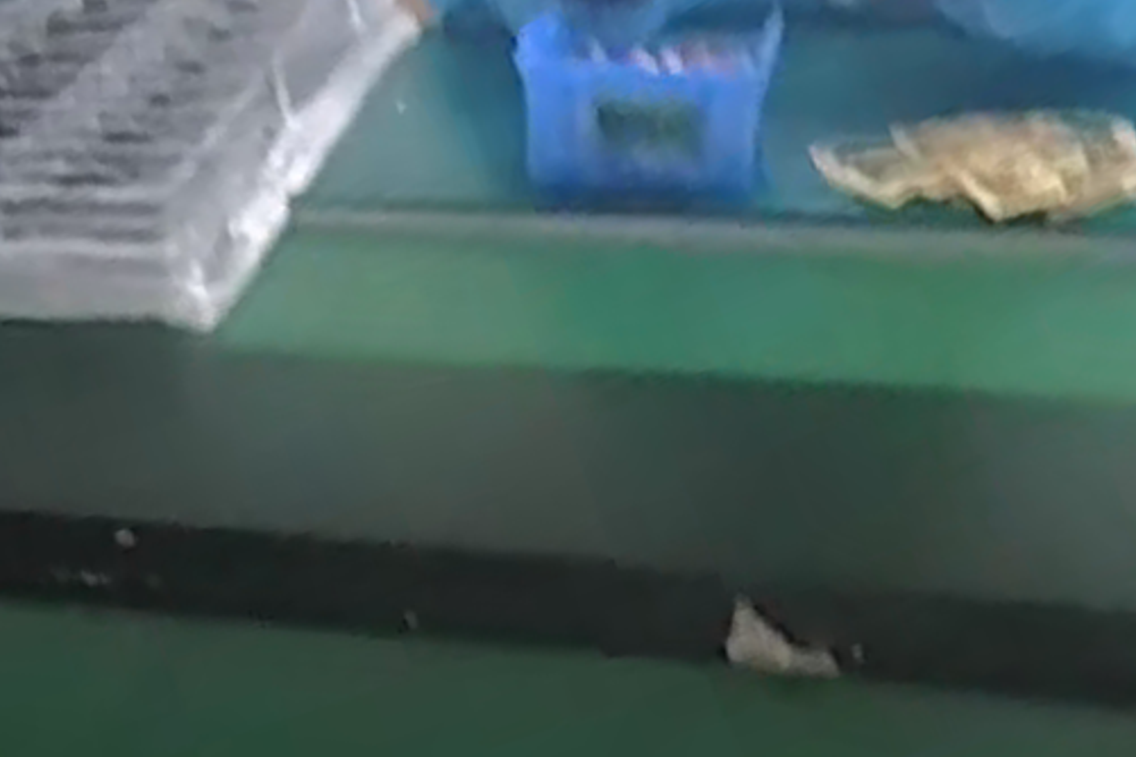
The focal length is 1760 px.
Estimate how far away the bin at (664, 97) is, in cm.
89.2
